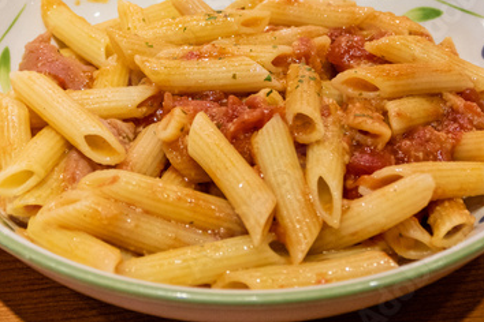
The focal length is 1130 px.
End to end, the single penne tube at (x=308, y=272) spans about 5.1 cm.
The single penne tube at (x=308, y=272) and the penne pasta at (x=244, y=139) sit about 5.2 cm from each other.
